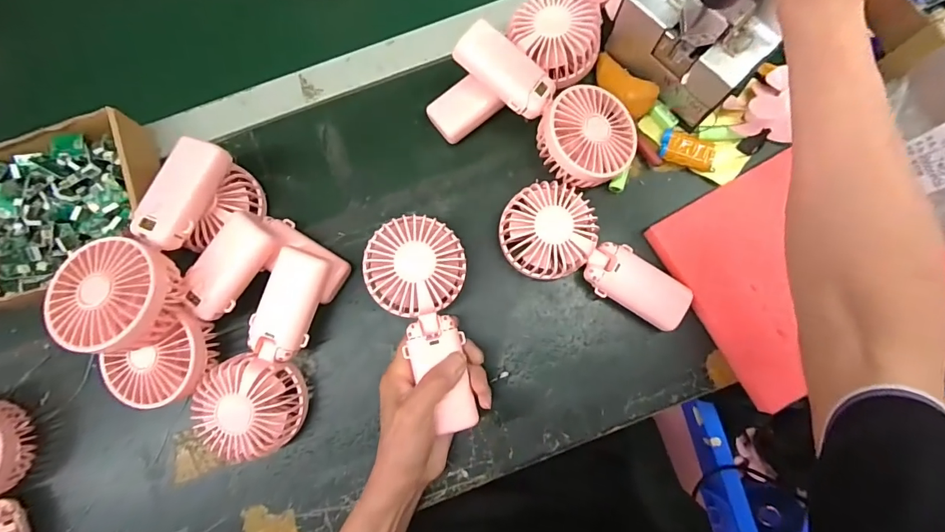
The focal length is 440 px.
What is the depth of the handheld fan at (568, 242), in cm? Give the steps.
Edges: (504, 208), (692, 302)
Physical size ≈ 19.2 cm
Size in the image = sqrt((692 - 504)^2 + (302 - 208)^2) = 210 px
Distance from the camera = focal length * physical size / size in the image = 440 * 19.2 / 210 = 40.2 cm
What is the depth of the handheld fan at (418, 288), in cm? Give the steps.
Edges: (418, 215), (436, 434)
Physical size ≈ 18.6 cm
Size in the image = sqrt((436 - 418)^2 + (434 - 215)^2) = 220 px
Distance from the camera = focal length * physical size / size in the image = 440 * 18.6 / 220 = 37.2 cm
